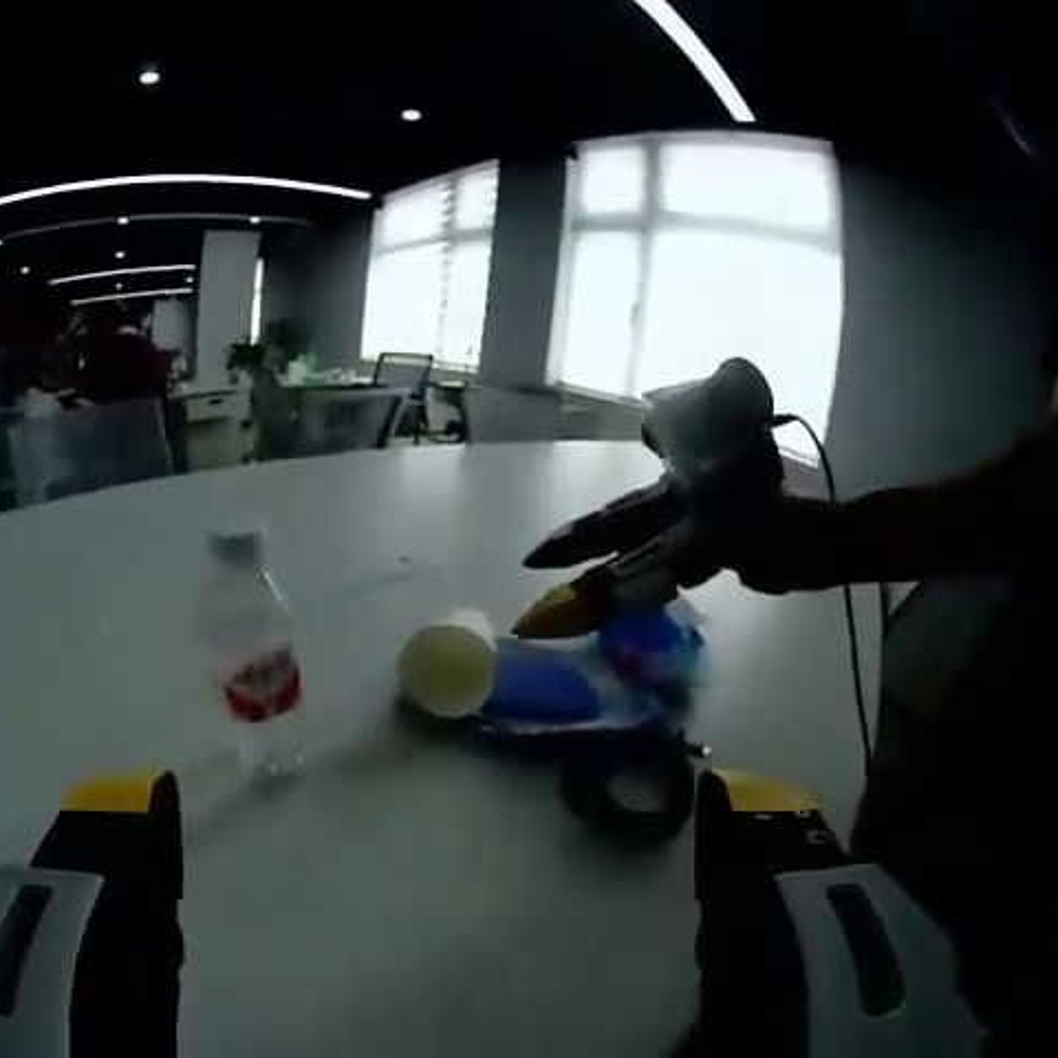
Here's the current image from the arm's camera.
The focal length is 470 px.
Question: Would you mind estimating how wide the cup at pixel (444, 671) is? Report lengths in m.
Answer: about 0.071 m

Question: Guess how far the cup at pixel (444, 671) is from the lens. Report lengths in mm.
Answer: about 330 mm

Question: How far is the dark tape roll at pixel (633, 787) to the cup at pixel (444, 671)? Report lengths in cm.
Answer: about 16.5 cm

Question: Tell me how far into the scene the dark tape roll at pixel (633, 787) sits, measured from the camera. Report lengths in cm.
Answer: about 29.1 cm

